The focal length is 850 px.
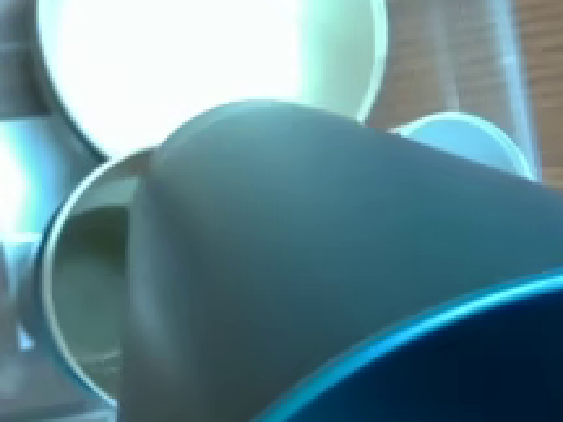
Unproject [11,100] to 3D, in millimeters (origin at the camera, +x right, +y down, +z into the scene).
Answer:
(-148, -61, 448)

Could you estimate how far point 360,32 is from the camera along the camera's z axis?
435 millimetres

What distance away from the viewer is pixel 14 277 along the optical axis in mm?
440

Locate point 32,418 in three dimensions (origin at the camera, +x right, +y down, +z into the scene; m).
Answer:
(-0.133, 0.111, 0.436)

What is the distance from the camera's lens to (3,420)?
1.412 ft

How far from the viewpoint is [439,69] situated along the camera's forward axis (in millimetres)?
446

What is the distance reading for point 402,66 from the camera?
0.47 meters

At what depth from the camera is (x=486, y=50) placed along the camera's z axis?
16.58 inches

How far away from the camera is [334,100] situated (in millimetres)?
449

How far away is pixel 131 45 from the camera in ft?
1.50

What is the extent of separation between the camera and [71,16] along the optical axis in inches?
16.30
